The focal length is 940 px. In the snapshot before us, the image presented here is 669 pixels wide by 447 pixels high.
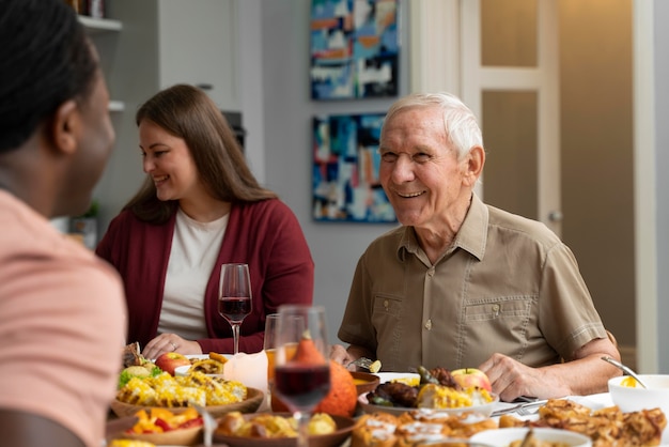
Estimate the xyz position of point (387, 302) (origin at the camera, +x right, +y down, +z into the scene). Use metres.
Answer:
(0.13, 0.20, 2.34)

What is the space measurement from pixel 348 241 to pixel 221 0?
1477 mm

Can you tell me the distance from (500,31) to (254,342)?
9.66ft

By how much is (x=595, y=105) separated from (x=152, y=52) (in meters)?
3.34

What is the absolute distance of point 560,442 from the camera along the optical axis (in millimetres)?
1257

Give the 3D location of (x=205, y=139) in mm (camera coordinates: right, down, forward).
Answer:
(-395, -257, 2869)

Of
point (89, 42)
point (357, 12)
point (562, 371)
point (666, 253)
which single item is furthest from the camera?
point (357, 12)

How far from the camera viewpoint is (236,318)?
217 centimetres

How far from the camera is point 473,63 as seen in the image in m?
4.85

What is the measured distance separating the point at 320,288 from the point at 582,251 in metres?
2.28

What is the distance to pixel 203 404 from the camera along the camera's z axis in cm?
158

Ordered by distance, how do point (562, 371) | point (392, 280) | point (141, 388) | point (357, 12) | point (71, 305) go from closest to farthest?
1. point (71, 305)
2. point (141, 388)
3. point (562, 371)
4. point (392, 280)
5. point (357, 12)

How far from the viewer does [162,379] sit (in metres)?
1.65

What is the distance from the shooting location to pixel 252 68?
5.38m

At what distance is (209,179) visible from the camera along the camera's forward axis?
2859 millimetres

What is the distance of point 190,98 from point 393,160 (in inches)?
33.9

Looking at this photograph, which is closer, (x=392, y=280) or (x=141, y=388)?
(x=141, y=388)

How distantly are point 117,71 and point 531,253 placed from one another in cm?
323

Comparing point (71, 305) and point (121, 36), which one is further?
point (121, 36)

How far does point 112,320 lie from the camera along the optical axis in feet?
2.76

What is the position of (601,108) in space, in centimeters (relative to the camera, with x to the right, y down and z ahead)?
(187, -81, 657)

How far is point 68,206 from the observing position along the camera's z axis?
3.43 feet

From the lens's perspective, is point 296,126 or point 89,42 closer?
point 89,42
